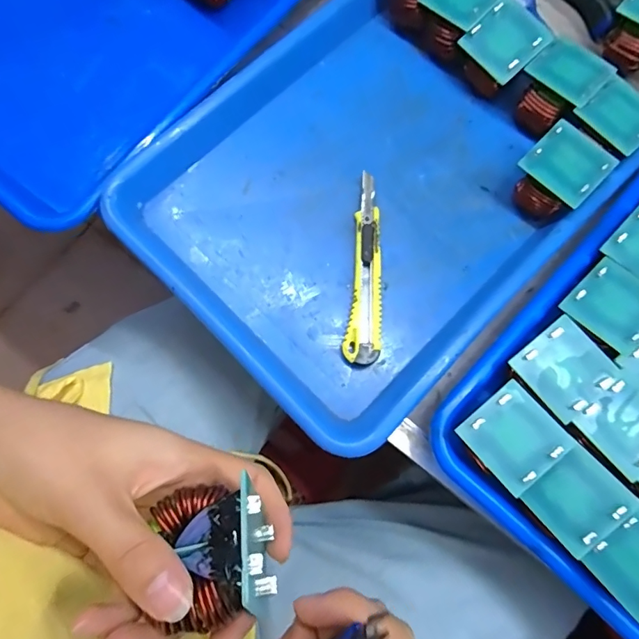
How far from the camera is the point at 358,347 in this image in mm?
300

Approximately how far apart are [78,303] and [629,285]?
109.6 centimetres

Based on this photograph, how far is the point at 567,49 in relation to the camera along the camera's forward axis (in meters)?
0.313

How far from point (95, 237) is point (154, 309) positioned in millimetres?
770

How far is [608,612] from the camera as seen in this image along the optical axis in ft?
0.811

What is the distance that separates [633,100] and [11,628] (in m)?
0.434

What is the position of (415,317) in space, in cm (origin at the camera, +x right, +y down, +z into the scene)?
(6.7, -0.1, 31.8)

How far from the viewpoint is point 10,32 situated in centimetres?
37.7

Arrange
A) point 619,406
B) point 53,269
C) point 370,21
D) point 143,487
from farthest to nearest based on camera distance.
point 53,269 > point 370,21 > point 619,406 > point 143,487

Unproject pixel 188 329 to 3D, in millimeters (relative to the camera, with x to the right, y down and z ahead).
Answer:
(-124, 10, 430)

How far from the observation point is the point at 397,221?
334mm

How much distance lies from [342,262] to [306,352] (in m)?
0.070

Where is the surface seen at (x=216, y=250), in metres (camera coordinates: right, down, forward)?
(-0.073, -0.049, 0.324)

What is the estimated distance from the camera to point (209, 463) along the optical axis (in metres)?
0.193

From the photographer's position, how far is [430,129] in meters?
0.356

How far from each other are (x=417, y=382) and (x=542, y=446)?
0.251 feet

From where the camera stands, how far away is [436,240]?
0.333m

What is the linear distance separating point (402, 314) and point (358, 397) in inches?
2.59

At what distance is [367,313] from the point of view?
1.002ft

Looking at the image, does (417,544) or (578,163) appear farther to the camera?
(417,544)

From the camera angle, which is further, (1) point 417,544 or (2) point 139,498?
(1) point 417,544

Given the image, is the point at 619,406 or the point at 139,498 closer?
the point at 139,498

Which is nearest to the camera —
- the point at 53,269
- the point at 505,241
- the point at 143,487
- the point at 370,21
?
the point at 143,487
